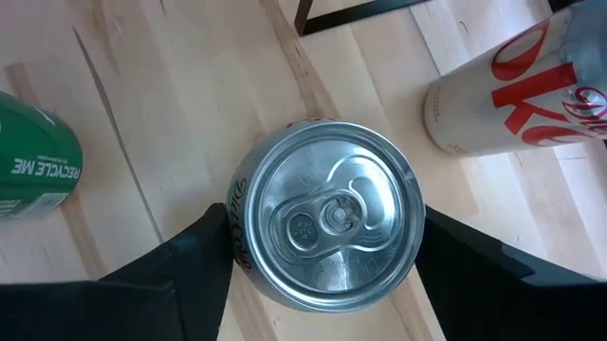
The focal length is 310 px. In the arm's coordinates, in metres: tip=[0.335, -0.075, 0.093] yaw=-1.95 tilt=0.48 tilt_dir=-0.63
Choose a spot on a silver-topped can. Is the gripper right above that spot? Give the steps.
Silver-topped can: at (326, 227)
Where the gripper would land: (332, 220)
Offset right in the image ≈ -0.006 m
Offset up in the image ≈ -0.001 m
Image right, in the arm's axes = (cos(yaw), sin(yaw)) = (cos(-1.95), sin(-1.95)) = (-0.370, -0.929)
Image up, in the arm's axes = (-sin(yaw), cos(yaw)) = (0.929, -0.370)
Move = offset right × image right + offset up × image up = -0.006 × (-0.370, -0.929) + (-0.001) × (0.929, -0.370) = (0.001, 0.006) m
Target = tip + move = (0.335, -0.075) + (0.001, 0.006) = (0.336, -0.069) m
Distance to move = √(0.001² + 0.006²) = 0.006 m
Lined up (within 0.02 m)? 0.006 < 0.02, so yes
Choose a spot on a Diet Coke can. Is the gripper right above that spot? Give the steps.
Diet Coke can: at (502, 90)
Where the gripper would land: (332, 220)
Offset right in the image ≈ 0.096 m
Offset up in the image ≈ 0.063 m
Image right, in the arm's axes = (cos(yaw), sin(yaw)) = (cos(-1.95), sin(-1.95)) = (-0.370, -0.929)
Image up, in the arm's axes = (-sin(yaw), cos(yaw)) = (0.929, -0.370)
Move = offset right × image right + offset up × image up = 0.096 × (-0.370, -0.929) + 0.063 × (0.929, -0.370) = (0.023, -0.112) m
Target = tip + move = (0.335, -0.075) + (0.023, -0.112) = (0.358, -0.187) m
Distance to move = √(0.023² + (-0.112)²) = 0.114 m
Lined up (within 0.02 m)? 0.114 ≥ 0.02, so no
